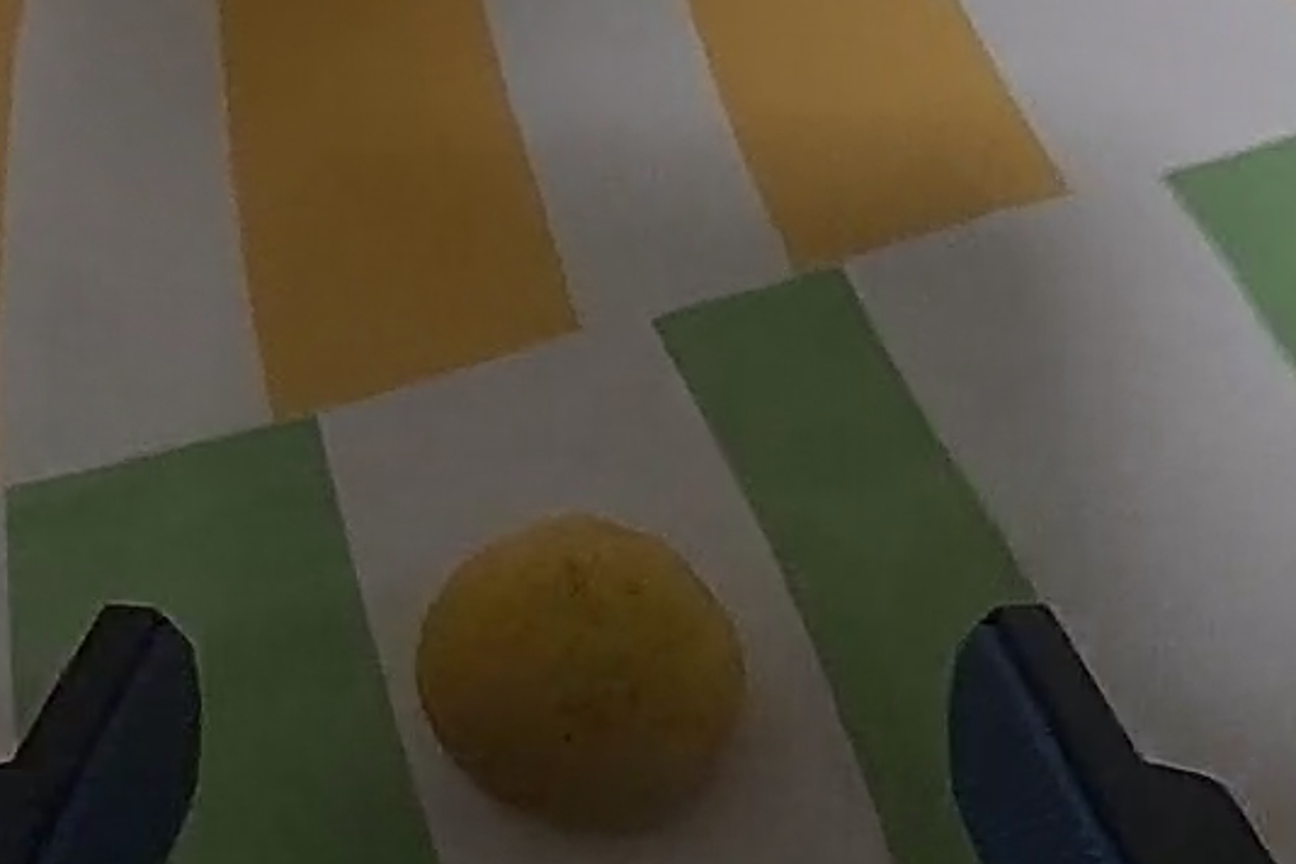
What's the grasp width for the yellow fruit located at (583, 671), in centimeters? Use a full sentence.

From the image, the width of the yellow fruit located at (583, 671) is estimated at 3.0 centimeters.

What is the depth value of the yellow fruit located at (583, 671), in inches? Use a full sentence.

Along the camera's viewing axis, the yellow fruit located at (583, 671) is 4.8 inches out.

